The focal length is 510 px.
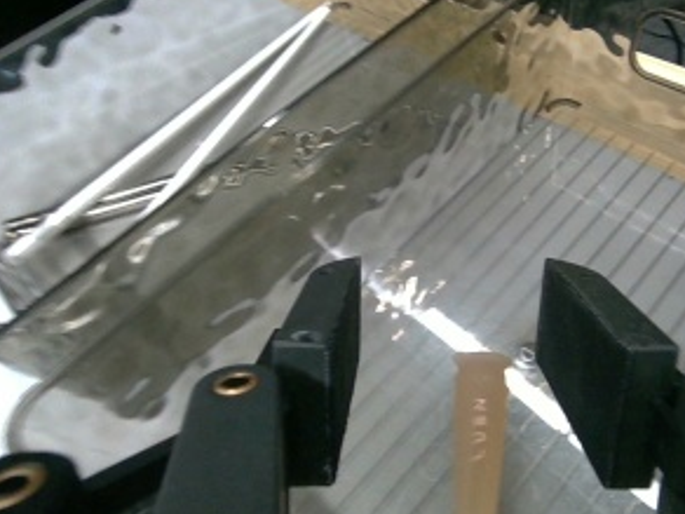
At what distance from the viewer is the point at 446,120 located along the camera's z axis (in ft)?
0.66

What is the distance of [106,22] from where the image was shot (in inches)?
10.88

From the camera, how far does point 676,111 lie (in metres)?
0.21

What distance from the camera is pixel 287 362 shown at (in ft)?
0.24

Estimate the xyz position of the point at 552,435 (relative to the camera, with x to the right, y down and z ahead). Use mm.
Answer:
(74, 63, 171)

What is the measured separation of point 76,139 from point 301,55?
0.14 meters

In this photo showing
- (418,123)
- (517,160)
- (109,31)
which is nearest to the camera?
(418,123)

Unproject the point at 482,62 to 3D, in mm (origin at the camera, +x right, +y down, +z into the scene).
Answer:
(55, -77, 197)

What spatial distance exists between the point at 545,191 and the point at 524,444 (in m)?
0.12

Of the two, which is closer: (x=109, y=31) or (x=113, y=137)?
(x=109, y=31)

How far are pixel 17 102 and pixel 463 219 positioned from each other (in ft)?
0.74

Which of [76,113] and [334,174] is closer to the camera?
[334,174]

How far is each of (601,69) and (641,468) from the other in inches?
8.24

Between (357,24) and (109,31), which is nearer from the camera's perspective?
(109,31)

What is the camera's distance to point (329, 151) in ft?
0.56

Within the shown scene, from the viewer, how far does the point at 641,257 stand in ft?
0.65

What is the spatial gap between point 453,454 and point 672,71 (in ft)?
0.60

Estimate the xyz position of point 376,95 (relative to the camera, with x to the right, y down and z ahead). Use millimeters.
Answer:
(14, -66, 208)

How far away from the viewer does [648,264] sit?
0.20 meters

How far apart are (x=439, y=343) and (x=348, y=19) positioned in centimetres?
23.6

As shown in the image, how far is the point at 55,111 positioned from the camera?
0.28 meters

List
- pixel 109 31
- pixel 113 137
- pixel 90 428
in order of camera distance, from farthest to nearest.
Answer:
1. pixel 113 137
2. pixel 109 31
3. pixel 90 428

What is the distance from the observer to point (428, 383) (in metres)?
0.19
